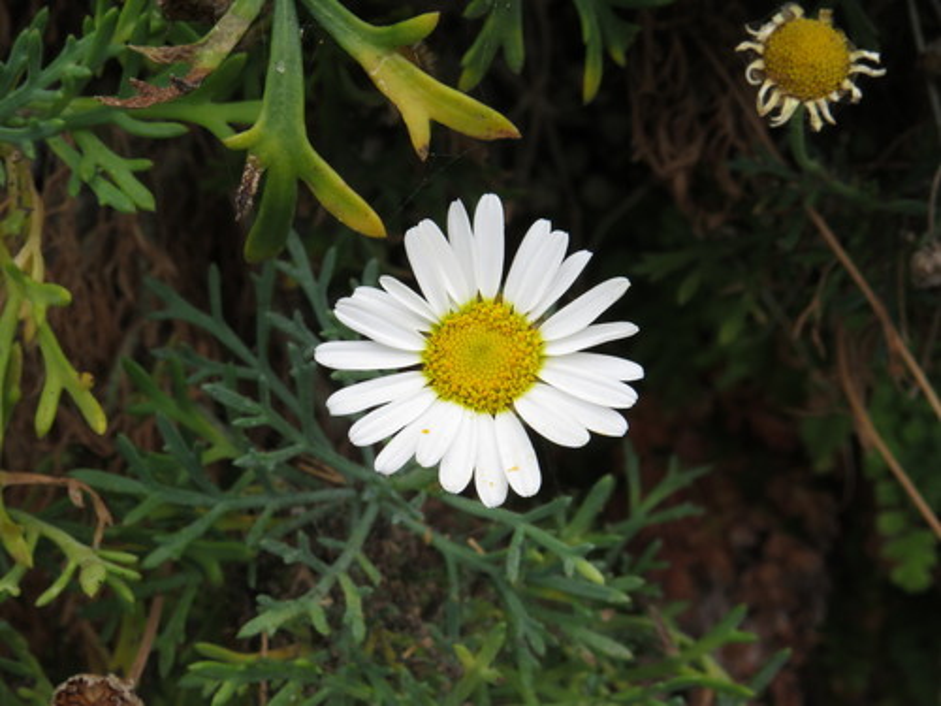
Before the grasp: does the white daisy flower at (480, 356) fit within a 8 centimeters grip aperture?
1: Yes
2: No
1
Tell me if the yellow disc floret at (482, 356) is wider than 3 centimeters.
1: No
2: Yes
1
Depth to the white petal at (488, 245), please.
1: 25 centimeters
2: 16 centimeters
1
